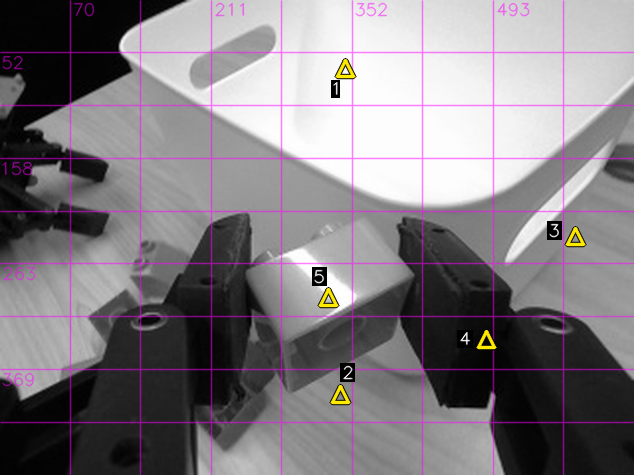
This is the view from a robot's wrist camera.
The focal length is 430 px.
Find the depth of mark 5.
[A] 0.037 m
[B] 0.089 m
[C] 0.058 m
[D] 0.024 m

[B] 0.089 m

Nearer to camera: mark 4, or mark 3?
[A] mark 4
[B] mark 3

[A] mark 4

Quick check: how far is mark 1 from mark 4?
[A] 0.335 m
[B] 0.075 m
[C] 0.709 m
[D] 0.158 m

[A] 0.335 m

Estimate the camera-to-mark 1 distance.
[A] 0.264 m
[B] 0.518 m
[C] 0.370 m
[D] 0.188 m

[C] 0.370 m

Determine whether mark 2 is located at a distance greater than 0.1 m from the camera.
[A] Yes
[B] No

[A] Yes

